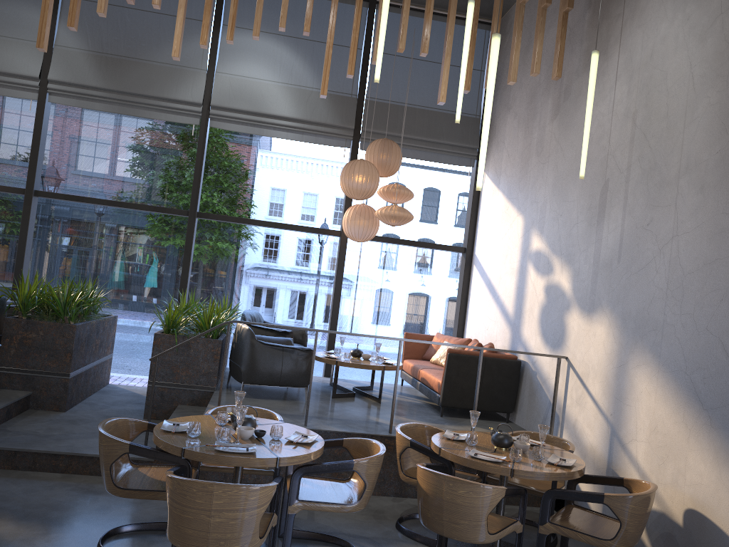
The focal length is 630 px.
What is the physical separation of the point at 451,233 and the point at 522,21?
20.6 m

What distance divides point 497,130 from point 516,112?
627mm

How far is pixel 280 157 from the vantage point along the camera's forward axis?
84.0 ft

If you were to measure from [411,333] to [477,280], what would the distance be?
3.86 ft

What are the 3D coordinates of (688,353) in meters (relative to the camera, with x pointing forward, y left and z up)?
(4.25, -2.18, -0.54)

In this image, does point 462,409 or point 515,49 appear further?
point 462,409

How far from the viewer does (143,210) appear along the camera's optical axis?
27.6ft

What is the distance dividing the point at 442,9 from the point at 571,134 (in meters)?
3.64

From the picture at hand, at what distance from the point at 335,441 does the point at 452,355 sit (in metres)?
2.49

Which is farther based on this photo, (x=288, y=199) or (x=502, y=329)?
(x=288, y=199)

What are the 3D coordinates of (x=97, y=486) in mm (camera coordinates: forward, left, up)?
(4978, 2108, -1676)

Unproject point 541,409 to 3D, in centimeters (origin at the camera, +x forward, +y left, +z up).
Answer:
(631, -177, -136)

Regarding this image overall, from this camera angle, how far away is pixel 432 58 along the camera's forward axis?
9018 millimetres

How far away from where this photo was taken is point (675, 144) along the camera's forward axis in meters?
4.68

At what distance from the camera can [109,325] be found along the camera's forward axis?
7893 millimetres

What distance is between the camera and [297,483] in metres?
3.89

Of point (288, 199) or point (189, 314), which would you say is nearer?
point (189, 314)

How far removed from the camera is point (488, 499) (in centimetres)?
366

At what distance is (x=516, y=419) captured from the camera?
22.5 ft

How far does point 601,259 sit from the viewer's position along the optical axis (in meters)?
5.51

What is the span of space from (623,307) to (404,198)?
3.40 metres

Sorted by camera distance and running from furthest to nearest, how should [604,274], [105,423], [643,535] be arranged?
[604,274], [643,535], [105,423]

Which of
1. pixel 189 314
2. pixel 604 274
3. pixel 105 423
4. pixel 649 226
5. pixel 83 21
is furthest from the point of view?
pixel 83 21
